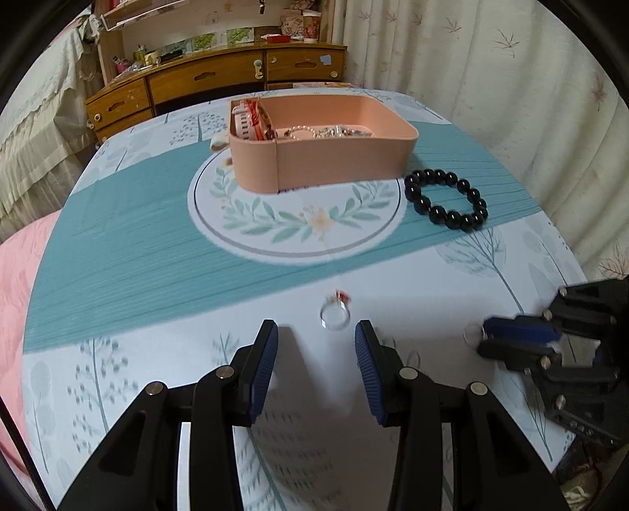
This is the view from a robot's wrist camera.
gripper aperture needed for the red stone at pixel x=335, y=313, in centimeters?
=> 1.7
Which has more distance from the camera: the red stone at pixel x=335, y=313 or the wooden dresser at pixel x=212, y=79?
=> wooden dresser
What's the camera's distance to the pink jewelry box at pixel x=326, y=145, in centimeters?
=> 17.0
